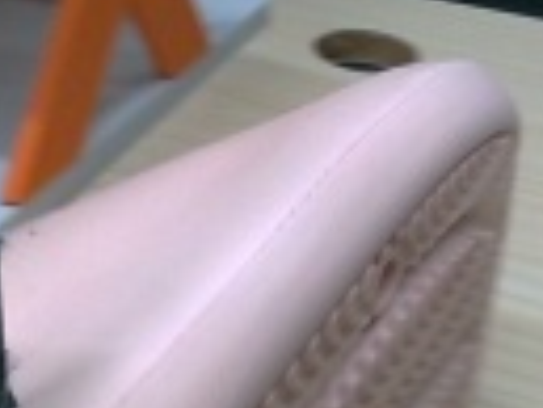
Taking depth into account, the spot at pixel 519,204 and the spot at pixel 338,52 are 0.133 meters apart.
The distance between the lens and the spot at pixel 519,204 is 0.331 meters.
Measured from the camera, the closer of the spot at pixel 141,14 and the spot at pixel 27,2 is the spot at pixel 141,14.
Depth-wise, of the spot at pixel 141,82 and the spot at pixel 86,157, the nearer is the spot at pixel 86,157.
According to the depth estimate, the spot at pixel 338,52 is 0.428 meters from the camera.
